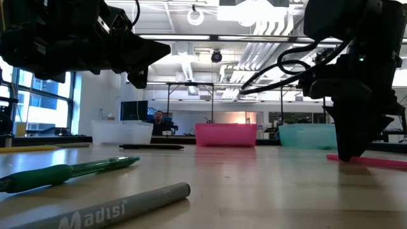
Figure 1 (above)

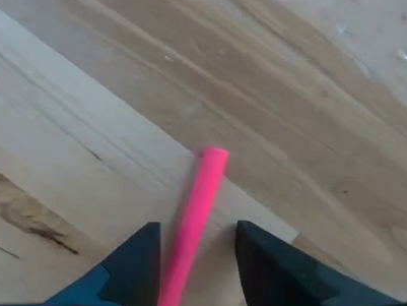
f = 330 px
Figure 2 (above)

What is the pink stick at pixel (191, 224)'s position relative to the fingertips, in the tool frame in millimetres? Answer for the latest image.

left by 4, up by 3 and forward by 1

